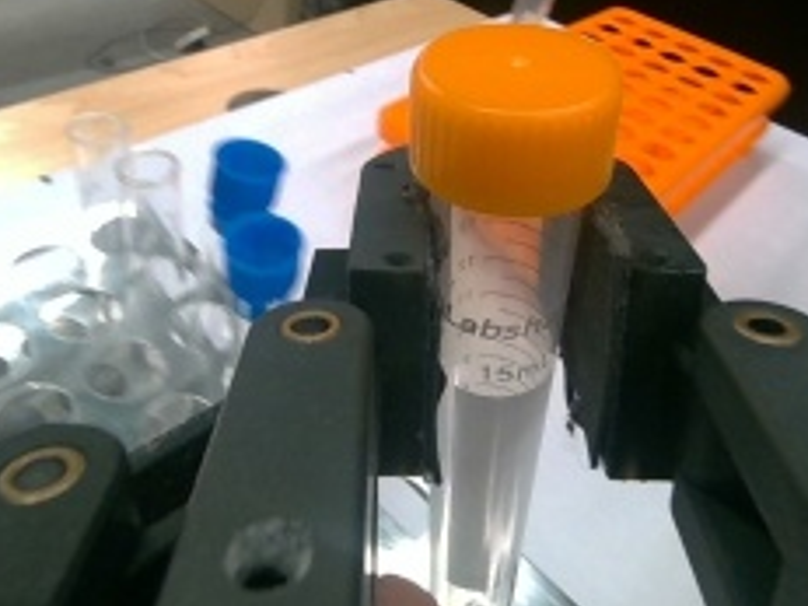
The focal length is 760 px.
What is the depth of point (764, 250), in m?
0.39
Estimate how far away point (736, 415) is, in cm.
6.6
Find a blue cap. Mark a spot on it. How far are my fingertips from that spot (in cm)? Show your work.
Where the fingertips would meet: at (479, 213), depth ≈ 11.2 cm
Blue cap: at (246, 159), depth ≈ 16.9 cm
Ahead = object depth - fingertip depth = 16.9 - 11.2 = 5.7 cm
Right of the fingertips ≈ -4.7 cm
Down from the fingertips ≈ -1.1 cm
Straight-line distance = √(ahead² + right² + down²) = √(5.7² + (-4.7)² + (-1.1)²) = 7.5 cm
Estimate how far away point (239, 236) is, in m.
0.15
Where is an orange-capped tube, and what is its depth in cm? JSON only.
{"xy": [519, 85], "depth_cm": 8.3}
